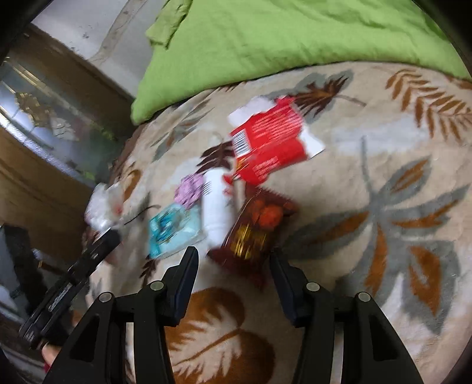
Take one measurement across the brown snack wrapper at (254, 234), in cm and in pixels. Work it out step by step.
True span ≈ 6.8 cm
Opposite edges: (234, 272), (277, 194)
Apparent span = √((277 - 234)² + (272 - 194)²) = 89 px
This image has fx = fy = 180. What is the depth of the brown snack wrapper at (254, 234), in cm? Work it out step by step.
Distance = focal length × true span / apparent span = 180 × 6.8 / 89 = 13.8 cm
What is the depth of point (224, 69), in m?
0.287
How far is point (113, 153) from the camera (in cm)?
82.2
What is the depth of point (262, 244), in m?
0.127
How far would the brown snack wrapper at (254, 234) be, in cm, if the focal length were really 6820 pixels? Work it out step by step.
Distance = focal length × true span / apparent span = 6820 × 6.8 / 89 = 521.1 cm
